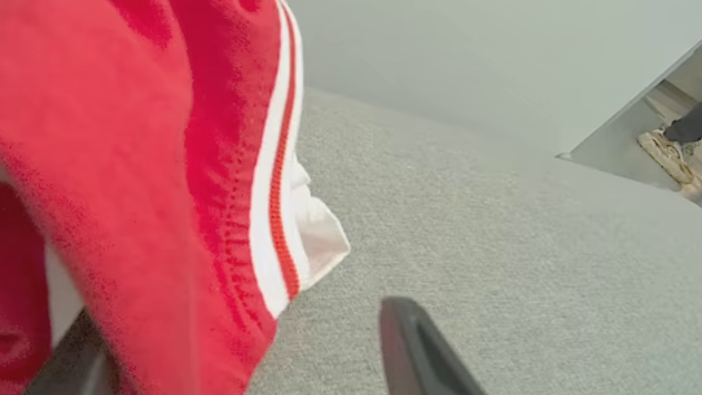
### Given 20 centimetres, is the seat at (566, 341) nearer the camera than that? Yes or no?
no

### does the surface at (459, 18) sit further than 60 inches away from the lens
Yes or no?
no

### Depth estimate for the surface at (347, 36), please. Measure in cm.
72.0 centimetres

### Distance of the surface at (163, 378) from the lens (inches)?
3.4 inches

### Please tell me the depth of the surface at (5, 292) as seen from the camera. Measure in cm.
11.0 centimetres

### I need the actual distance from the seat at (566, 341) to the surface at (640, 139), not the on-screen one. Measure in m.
2.882 metres

